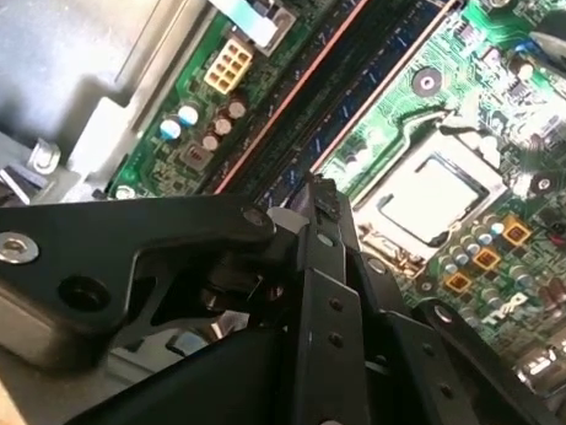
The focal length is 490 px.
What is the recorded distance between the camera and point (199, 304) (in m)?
0.106

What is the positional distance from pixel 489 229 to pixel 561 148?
4.7cm

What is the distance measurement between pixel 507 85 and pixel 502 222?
0.065m

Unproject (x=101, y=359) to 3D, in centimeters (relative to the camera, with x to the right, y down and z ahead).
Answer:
(-2.6, 2.1, 7.1)

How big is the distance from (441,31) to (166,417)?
0.172 m

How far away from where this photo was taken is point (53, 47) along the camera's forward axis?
0.684ft

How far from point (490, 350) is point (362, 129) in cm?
11.8

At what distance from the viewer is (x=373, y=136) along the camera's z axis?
206 millimetres

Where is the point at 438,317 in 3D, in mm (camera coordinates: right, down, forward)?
(36, 24, 111)

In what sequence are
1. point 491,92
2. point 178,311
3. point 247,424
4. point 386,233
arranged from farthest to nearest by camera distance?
point 386,233
point 491,92
point 178,311
point 247,424

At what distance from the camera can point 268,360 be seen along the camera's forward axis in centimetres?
8.0

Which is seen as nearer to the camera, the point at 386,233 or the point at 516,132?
the point at 516,132

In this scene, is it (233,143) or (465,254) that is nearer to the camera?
(233,143)

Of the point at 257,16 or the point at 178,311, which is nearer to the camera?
the point at 178,311

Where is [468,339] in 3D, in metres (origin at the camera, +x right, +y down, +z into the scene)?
(0.043, 0.029, 0.109)

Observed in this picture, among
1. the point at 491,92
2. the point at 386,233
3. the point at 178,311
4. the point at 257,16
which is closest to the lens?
the point at 178,311

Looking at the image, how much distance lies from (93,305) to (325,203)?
0.086 meters

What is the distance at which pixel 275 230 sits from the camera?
115mm

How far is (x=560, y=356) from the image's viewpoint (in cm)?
26.3

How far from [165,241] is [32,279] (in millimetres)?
24

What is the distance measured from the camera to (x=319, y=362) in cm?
7.3

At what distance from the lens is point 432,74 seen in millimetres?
192

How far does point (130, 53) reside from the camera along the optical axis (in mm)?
208
